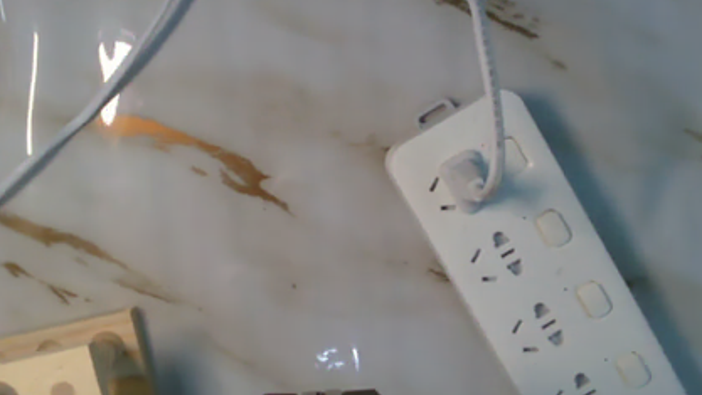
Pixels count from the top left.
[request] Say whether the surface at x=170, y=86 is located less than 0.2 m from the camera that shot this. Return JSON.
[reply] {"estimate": false}
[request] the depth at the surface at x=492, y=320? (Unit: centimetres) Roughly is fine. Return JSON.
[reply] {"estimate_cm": 39}
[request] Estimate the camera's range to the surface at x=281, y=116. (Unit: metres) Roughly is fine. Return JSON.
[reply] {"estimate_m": 0.40}
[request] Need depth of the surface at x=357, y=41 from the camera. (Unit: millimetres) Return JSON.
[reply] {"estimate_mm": 401}
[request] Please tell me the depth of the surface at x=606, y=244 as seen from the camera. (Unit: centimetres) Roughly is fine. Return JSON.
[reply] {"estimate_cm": 42}
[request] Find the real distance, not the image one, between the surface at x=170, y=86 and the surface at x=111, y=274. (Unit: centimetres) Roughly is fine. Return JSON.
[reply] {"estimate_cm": 11}
